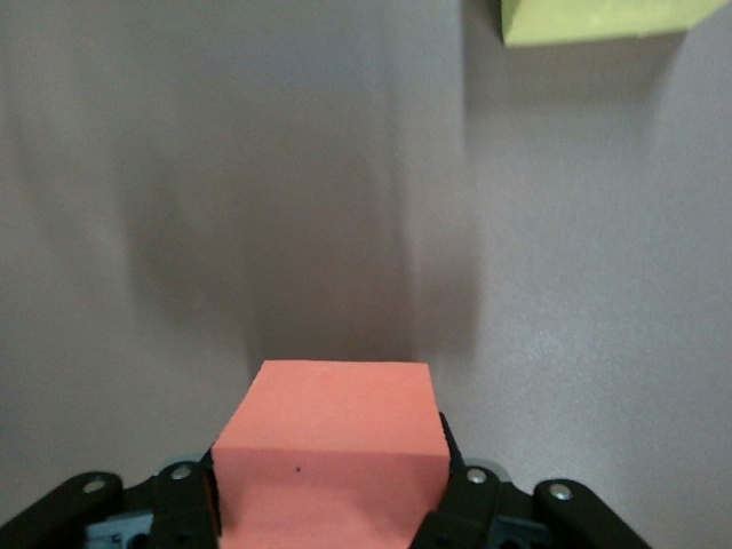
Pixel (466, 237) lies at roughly 17.3 centimeters from the camera.
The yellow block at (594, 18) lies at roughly 13.7 centimeters from the camera.
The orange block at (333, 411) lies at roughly 13.4 centimeters from the camera.
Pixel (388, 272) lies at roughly 18.1 centimeters from the camera.
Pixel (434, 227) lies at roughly 17.5 centimeters from the camera.
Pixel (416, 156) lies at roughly 17.1 centimeters from the camera.
